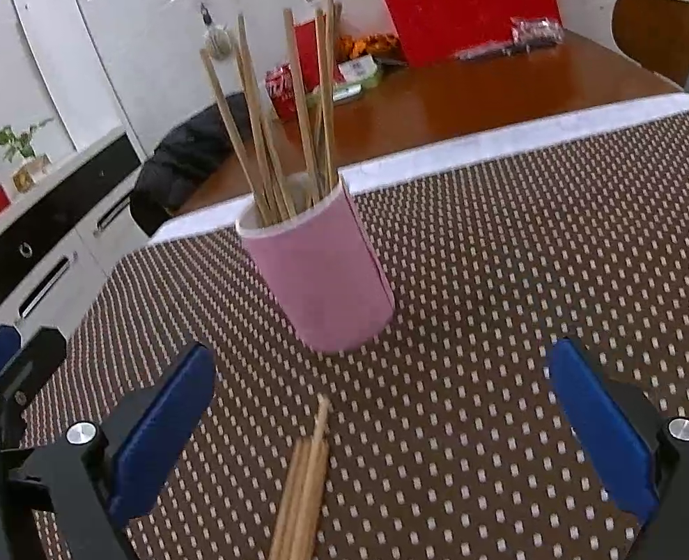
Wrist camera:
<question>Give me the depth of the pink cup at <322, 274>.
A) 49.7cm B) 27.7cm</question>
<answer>B) 27.7cm</answer>
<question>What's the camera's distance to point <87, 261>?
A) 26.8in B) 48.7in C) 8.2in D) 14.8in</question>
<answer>B) 48.7in</answer>
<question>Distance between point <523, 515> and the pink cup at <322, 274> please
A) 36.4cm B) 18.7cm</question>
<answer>B) 18.7cm</answer>
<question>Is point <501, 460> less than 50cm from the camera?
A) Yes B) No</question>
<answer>A) Yes</answer>
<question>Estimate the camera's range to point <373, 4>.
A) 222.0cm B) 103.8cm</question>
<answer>B) 103.8cm</answer>
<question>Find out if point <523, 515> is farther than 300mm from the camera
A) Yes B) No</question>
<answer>B) No</answer>
